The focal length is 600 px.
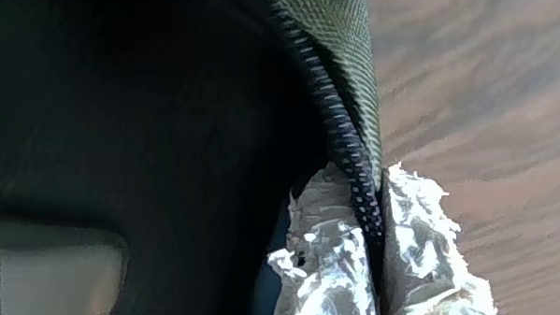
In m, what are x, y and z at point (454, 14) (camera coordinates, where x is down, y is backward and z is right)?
(-0.079, -0.339, 0.098)

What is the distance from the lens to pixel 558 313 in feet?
1.633

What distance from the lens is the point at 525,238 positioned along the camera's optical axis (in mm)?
448

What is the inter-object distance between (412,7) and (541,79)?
0.355 feet

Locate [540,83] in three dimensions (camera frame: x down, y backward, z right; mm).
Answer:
(-46, -377, 165)

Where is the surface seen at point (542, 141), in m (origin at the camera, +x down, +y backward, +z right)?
(-0.011, -0.403, 0.179)

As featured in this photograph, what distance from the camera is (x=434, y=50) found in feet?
1.144

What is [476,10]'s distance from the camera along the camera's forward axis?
342mm

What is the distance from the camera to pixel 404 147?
380 millimetres

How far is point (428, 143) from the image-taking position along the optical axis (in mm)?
382

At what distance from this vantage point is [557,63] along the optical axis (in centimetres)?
37.2

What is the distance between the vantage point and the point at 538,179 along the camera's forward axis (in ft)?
1.380

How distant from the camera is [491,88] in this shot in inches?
14.62
